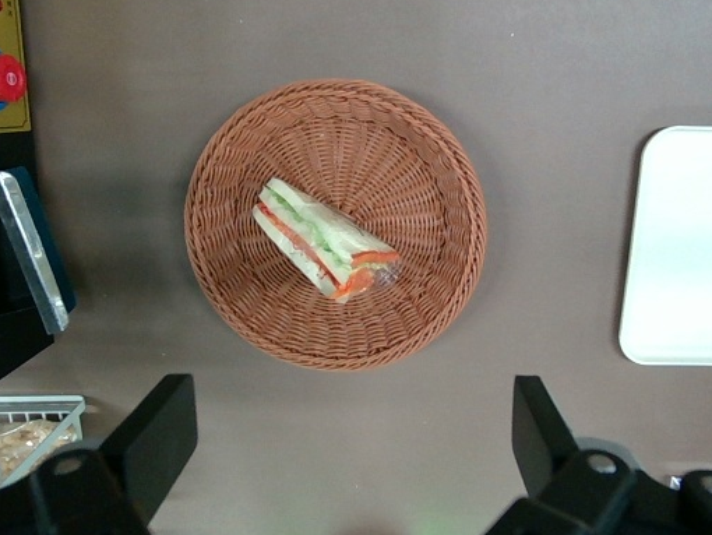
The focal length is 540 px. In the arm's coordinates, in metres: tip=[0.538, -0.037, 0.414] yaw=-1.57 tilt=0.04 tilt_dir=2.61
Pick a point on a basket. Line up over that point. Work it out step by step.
Basket: pixel (235, 168)
Going straight down, the gripper lands at: (393, 181)
Offset right in the picture: about -0.158 m
Offset up in the picture: about 0.017 m
Picture right, in the arm's axes = (cos(yaw), sin(yaw)) = (cos(-1.57), sin(-1.57)) = (0.001, -1.000)
Picture up, in the arm's axes = (-sin(yaw), cos(yaw)) = (1.000, 0.001)
Move = offset right * picture right + offset up * picture up = -0.158 * (0.001, -1.000) + 0.017 * (1.000, 0.001) = (0.017, 0.158) m
Target = tip + move = (0.538, -0.037) + (0.017, 0.158) = (0.555, 0.121) m
Length of the move = sqrt(0.017^2 + 0.158^2) = 0.159 m
Lined up already (within 0.02 m)? 0.159 >= 0.02, so no
